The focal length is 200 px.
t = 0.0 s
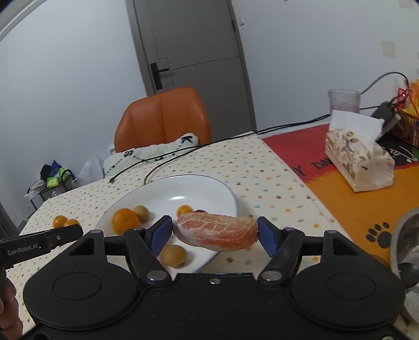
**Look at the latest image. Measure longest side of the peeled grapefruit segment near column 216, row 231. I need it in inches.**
~2.2 inches

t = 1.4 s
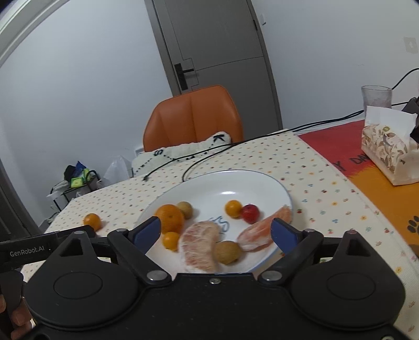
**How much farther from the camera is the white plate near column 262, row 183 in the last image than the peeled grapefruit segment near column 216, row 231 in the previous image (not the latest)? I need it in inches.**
5.8 inches

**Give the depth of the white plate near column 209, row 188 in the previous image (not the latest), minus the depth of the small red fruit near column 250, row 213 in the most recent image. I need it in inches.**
1.9 inches

